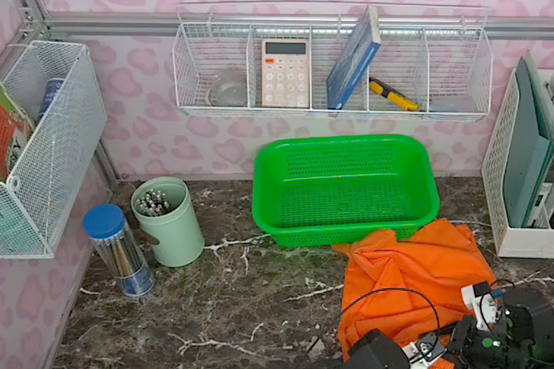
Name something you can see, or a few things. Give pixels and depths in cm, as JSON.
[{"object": "mint green pen cup", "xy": [163, 206], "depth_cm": 95.0}, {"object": "white file organizer", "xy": [552, 182], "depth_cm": 100.9}, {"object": "teal folder", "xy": [532, 149], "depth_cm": 88.8}]
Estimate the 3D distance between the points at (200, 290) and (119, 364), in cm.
19.6
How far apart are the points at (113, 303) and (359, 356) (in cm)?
61.6
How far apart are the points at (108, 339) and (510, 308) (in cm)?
71.7
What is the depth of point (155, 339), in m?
0.98
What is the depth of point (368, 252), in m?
1.00
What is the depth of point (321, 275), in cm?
105.9
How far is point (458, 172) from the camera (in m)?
1.26
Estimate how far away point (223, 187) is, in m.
1.22
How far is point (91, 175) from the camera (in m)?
1.20
